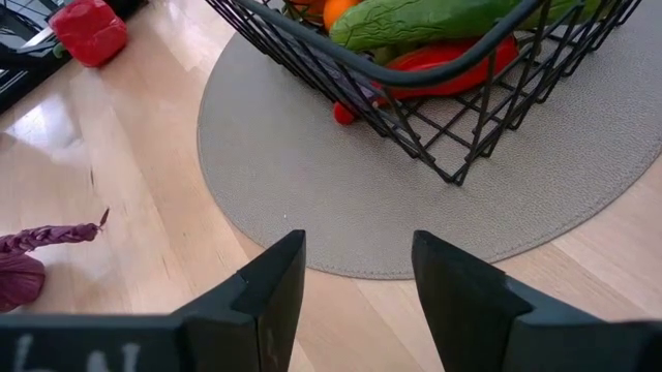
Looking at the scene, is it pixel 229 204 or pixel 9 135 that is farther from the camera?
pixel 9 135

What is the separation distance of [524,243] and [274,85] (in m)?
0.243

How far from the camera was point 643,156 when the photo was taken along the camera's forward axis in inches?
7.07

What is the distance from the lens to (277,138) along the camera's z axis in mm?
279

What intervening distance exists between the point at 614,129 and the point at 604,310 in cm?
10.5

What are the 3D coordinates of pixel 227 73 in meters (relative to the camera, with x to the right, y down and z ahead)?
(-0.109, -0.119, 0.351)

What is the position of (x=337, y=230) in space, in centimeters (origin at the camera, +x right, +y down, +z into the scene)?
(0.5, 2.9, 21.9)

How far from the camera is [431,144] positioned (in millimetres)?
226

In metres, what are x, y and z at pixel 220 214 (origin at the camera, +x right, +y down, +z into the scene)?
(-0.086, 0.022, 0.262)

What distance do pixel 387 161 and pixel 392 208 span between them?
0.036 m

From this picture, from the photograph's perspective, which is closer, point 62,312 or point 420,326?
point 420,326

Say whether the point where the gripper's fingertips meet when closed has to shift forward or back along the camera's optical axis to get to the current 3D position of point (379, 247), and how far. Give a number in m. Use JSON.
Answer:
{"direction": "forward", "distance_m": 0.095}

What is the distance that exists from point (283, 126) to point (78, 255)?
8.68 inches

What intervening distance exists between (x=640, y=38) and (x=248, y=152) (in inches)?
11.24

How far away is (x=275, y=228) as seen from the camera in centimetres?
23.7

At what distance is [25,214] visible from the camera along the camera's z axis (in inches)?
14.24

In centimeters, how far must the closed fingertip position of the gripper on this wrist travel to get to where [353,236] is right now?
10.5

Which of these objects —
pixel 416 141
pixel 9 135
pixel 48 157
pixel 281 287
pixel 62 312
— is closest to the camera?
pixel 281 287

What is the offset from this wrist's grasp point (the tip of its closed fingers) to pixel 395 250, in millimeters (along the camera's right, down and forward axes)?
(29, 20, 91)

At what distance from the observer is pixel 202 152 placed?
30.5cm

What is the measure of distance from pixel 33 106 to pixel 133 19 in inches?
7.75

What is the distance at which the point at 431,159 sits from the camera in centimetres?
18.5

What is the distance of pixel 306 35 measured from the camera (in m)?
0.124

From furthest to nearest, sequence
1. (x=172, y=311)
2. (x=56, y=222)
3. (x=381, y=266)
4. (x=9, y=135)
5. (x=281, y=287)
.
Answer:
(x=9, y=135), (x=56, y=222), (x=172, y=311), (x=381, y=266), (x=281, y=287)

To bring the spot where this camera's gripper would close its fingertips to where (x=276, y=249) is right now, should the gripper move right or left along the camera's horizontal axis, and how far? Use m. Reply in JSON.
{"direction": "left", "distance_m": 0.024}

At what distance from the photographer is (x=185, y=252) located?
257mm

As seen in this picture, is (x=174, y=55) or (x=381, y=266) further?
(x=174, y=55)
